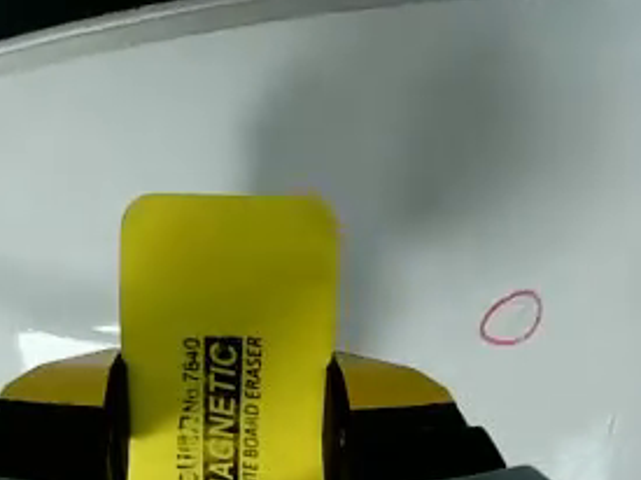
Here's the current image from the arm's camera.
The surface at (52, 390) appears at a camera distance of 0.08m.
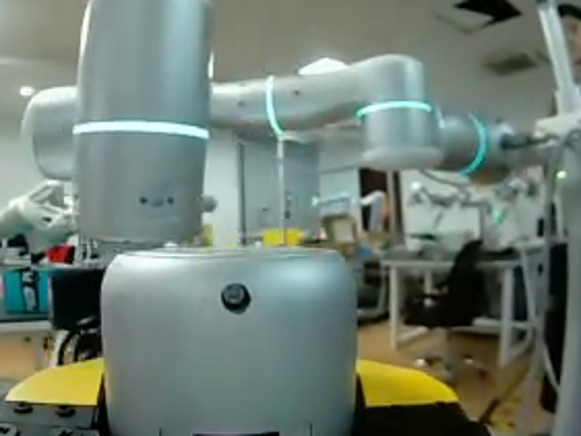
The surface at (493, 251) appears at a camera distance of 2.94m.
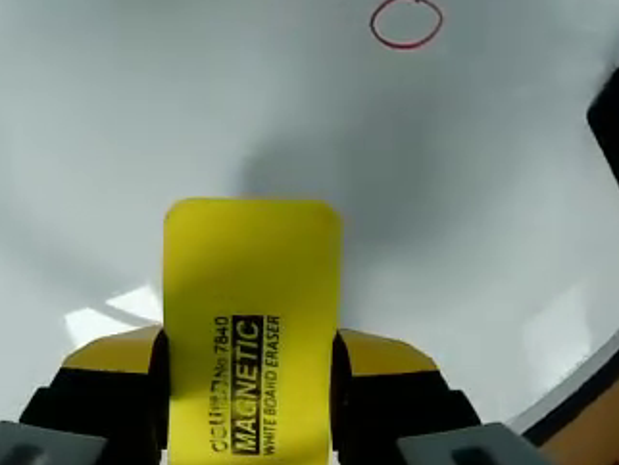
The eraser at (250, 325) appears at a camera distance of 0.10m.
